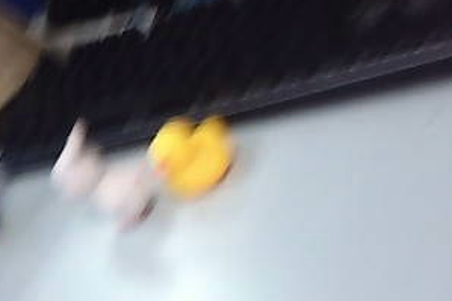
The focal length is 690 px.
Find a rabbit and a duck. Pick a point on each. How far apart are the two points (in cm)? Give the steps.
Rabbit: at (102, 177), depth ~ 42.2 cm
Duck: at (192, 155), depth ~ 41.0 cm
Difference across the image ~ 5.7 cm
Depth difference = 42.2 - 41.0 = 1.2 cm
Distance = sqrt(difference across the image**2 + depth difference**2) = sqrt(5.7**2 + 1.2**2) = 5.8 cm
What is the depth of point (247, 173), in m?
0.42
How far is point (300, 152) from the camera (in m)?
0.41
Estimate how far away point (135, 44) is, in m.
0.55
